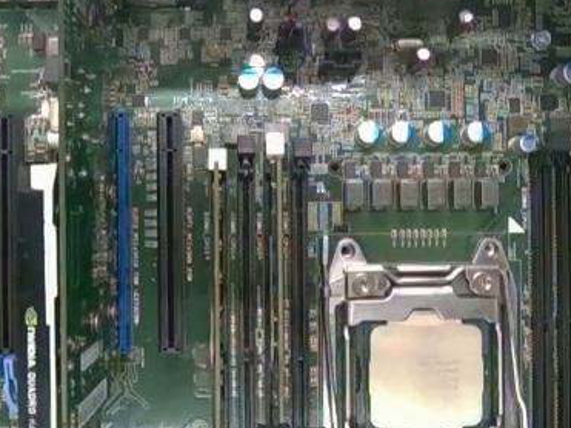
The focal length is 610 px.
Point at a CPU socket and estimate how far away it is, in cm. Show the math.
Location: (425, 407)
Edge pixels: (327, 370), (519, 370)
Span in the image = 519 − 327 = 192 px
True span ≈ 7.4 cm
Distance = focal length × true span / span in the image = 610 × 7.4 / 192 = 23.5 cm
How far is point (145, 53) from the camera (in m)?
0.236
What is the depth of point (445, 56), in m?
0.238
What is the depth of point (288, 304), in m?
0.234
